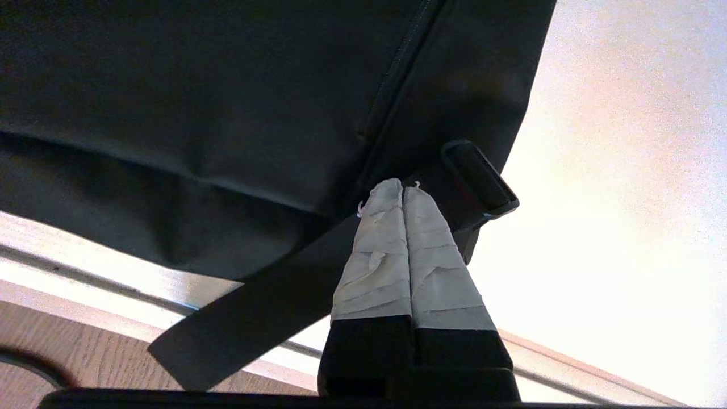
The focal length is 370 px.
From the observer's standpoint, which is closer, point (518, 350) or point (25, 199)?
point (25, 199)

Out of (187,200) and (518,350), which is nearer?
(187,200)

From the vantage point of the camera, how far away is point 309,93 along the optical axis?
0.210 metres

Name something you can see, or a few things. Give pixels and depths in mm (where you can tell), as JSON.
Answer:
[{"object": "buckle", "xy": [483, 175]}, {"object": "bag", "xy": [227, 113], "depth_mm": 200}]

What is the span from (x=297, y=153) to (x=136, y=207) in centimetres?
9.1

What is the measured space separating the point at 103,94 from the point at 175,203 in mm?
63

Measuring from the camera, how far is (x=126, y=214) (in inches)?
7.66

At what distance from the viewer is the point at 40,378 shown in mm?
278

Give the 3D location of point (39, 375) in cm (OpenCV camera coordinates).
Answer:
(-24.2, 12.4, 27.5)

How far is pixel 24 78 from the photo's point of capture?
172 millimetres

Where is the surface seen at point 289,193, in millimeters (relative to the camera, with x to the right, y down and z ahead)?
(-44, -10, 219)

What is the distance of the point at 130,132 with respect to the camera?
189mm

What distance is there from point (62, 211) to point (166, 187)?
0.048m

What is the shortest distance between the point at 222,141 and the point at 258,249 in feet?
0.210

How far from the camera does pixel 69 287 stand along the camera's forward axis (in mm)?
214

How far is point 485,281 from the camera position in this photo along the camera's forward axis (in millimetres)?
323

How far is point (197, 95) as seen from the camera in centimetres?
19.5
